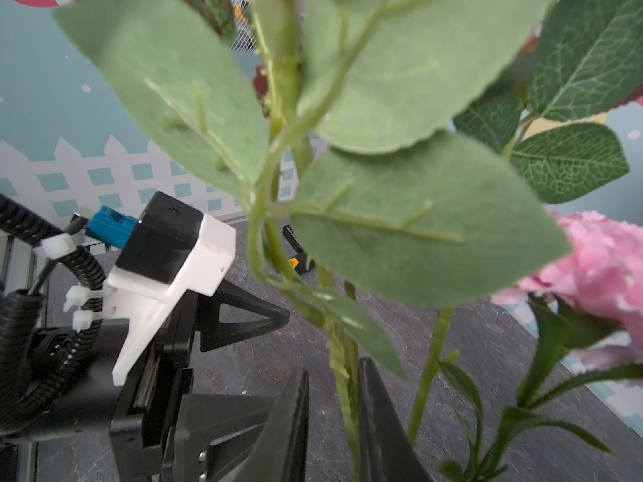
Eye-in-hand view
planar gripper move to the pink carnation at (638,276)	3.0 inches to the right; 1.9 inches up
